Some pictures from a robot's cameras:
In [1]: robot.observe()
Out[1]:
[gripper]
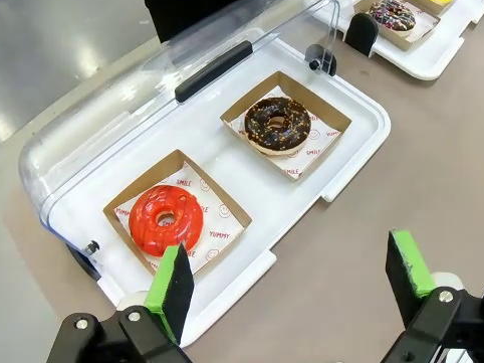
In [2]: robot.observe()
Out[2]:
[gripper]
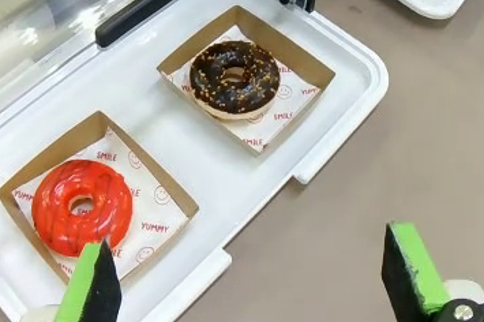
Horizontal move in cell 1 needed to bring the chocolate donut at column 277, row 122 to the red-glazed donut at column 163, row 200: left.
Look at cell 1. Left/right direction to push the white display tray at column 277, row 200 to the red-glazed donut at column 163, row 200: left.
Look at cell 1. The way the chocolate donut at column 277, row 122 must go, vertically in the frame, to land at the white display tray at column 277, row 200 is down.
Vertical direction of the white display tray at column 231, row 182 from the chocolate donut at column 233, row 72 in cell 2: down
